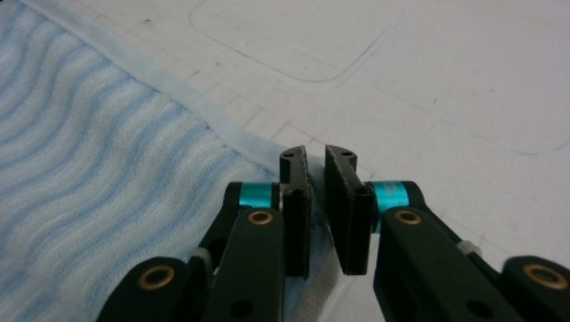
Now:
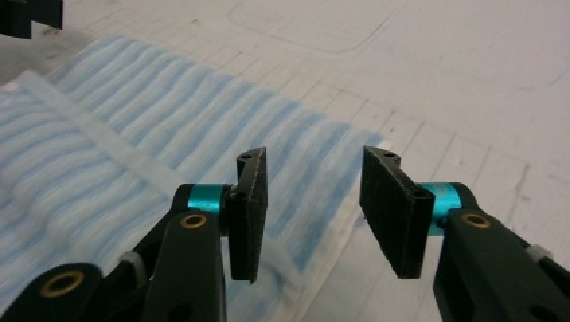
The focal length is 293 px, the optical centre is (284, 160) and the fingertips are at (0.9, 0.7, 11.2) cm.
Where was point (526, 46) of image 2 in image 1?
[532, 94]
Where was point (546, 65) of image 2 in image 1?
[553, 122]
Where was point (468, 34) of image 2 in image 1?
[468, 70]
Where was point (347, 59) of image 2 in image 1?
[325, 93]
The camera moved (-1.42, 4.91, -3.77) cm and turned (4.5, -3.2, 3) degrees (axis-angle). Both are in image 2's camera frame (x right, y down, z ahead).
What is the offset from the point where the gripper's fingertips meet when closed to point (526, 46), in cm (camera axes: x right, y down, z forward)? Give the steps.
Same point in image 1: (532, 94)
Lens distortion: small
With the camera's turn undone = (532, 94) rotated by (-4.5, 3.2, -3) degrees = (554, 101)
Shift in y = 101 - 46 = 55 px
Pixels from centre = 101 - 160 = -59 px
Depth = (focal length * move down - pixels from centre * move ahead) / shift = (293 * 4.91 - (-59) * (-3.77)) / 55 = (1438.63 - 222.43) / 55 = 1216.2 / 55 = 22.1 cm
Right of the camera ~ 18.4 cm
Down from the camera ~ -8.8 cm
Offset = (right, down, depth) - fingertips = (18.4, -8.8, 22.1) - (0.9, 0.7, 11.2) = (17.5, -9.5, 10.9) cm
Between the fingers? no
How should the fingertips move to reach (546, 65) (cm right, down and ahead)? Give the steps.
Same point in image 1: (553, 122)
Lens distortion: small
With the camera's turn undone = (553, 122) rotated by (-4.5, 3.2, -3) degrees = (580, 129)
Shift in y = 129 - 65 = 64 px
Pixels from centre = 129 - 160 = -31 px
Depth = (focal length * move down - pixels from centre * move ahead) / shift = (293 * 4.91 - (-31) * (-3.77)) / 64 = (1438.63 - 116.87) / 64 = 1321.76 / 64 = 20.7 cm
Right of the camera ~ 18.7 cm
Down from the camera ~ -6.8 cm
Offset = (right, down, depth) - fingertips = (18.7, -6.8, 20.7) - (0.9, 0.7, 11.2) = (17.8, -7.5, 9.5) cm
Between the fingers? no
